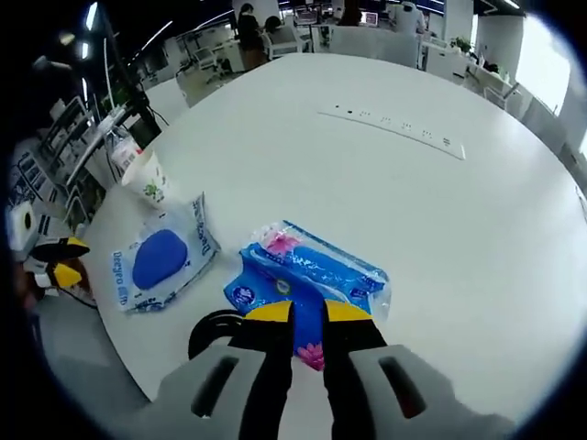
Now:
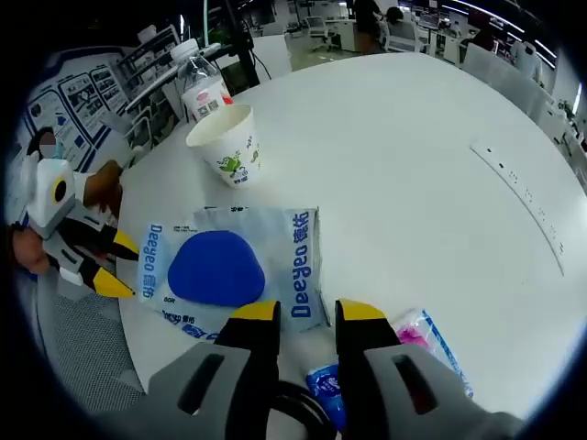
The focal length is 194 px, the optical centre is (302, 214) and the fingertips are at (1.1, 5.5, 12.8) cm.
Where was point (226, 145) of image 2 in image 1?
[144, 177]
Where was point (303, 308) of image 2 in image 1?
[206, 246]
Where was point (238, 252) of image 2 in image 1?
[168, 239]
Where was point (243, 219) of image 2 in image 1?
[167, 220]
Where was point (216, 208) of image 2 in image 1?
[150, 220]
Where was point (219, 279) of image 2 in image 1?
[162, 260]
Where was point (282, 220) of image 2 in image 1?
[188, 209]
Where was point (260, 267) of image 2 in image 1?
[182, 240]
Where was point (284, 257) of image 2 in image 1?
[193, 227]
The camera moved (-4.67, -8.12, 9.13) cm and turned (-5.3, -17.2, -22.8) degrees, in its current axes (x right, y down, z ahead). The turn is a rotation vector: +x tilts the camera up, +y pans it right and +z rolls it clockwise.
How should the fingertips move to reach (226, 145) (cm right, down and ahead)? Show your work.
In image 1: (144, 177)
Lens distortion: too large to triangulate
Depth by eye ~ 15.5 cm
Right of the camera ~ -6.8 cm
Down from the camera ~ -6.2 cm
From the fingertips = (right, down, depth) - fingertips = (-6.8, -6.2, 15.5) - (1.1, 5.5, 12.8) = (-7.9, -11.7, 2.7) cm
If I closed now, would that point be between the fingertips? no
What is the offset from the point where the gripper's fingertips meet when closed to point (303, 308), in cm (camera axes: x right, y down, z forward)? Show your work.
In image 1: (206, 246)
Lens distortion: too large to triangulate
Depth by eye ~ 12.5 cm
Right of the camera ~ 0.1 cm
Down from the camera ~ 6.6 cm
From the fingertips = (right, down, depth) - fingertips = (0.1, 6.6, 12.5) - (1.1, 5.5, 12.8) = (-1.0, 1.1, -0.3) cm
If I closed now, would that point be between the fingertips? maybe
